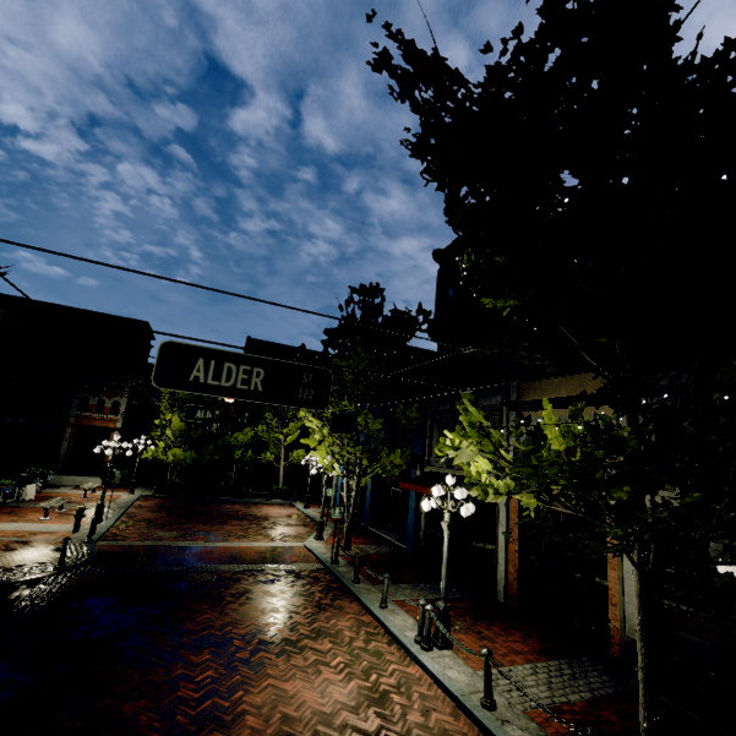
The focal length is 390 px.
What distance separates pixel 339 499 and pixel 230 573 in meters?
14.2

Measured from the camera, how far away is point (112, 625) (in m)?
8.57

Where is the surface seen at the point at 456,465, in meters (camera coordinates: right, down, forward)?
(3.63, 3.98, 16.08)

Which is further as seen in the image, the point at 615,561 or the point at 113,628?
the point at 615,561

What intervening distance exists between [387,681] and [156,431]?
23060mm

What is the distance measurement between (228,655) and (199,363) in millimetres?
7046

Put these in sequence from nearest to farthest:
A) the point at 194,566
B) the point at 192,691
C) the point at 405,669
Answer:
the point at 192,691 < the point at 405,669 < the point at 194,566

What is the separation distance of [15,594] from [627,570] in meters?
14.5

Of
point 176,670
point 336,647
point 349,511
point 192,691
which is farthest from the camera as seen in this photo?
point 349,511

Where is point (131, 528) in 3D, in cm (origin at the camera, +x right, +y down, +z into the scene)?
(-1016, 686, 1701)

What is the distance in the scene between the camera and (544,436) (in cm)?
644

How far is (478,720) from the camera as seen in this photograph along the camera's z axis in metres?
6.41

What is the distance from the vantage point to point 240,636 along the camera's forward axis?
864 cm

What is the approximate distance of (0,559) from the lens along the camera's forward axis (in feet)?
38.2

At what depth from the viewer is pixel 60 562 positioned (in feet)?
37.3

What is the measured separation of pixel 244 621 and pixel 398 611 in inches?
155

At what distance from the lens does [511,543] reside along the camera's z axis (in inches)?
485

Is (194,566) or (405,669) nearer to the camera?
(405,669)

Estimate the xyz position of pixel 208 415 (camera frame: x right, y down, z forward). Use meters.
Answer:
(-4.72, 1.39, 11.69)

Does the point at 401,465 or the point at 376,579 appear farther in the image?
the point at 401,465

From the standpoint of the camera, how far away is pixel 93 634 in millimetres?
8105

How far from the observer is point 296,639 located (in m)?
8.72

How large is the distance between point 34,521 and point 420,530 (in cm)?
1604
